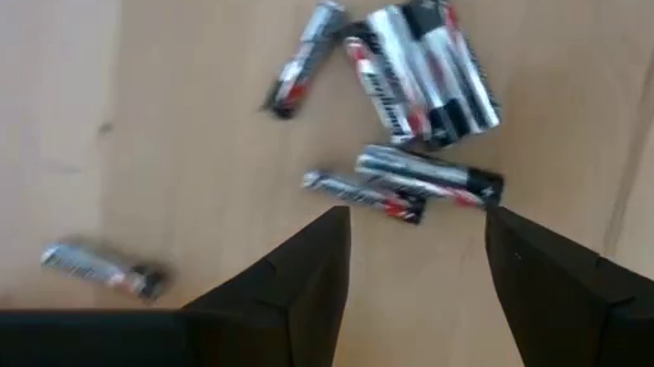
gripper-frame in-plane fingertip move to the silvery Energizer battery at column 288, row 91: Left 1.8 inches; up 1.1 inches.
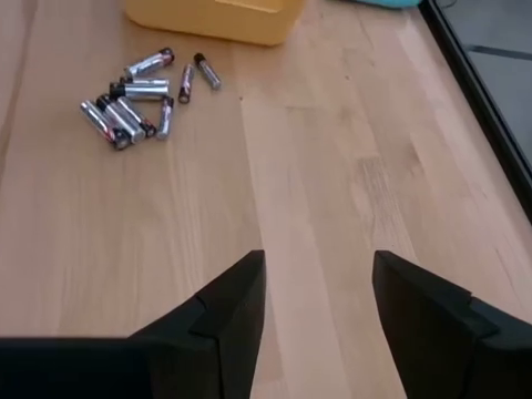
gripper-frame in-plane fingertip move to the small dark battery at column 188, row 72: Left 4.2 inches; up 2.0 inches.
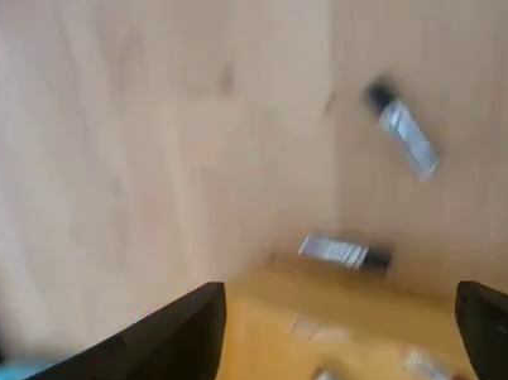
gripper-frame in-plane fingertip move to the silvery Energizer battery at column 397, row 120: Right 1.0 inches; up 1.6 inches.
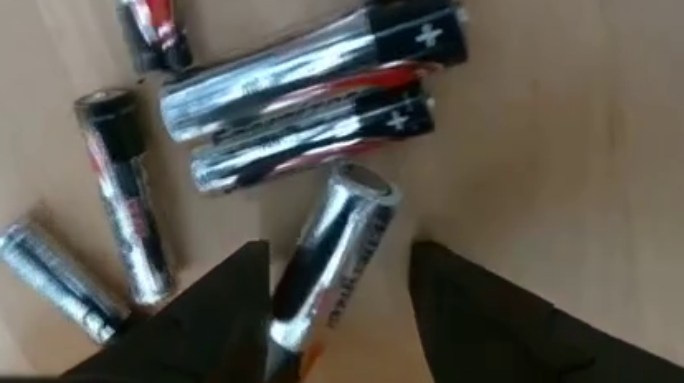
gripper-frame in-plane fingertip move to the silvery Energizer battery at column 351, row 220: Left 0.1 inches; up 0.6 inches.
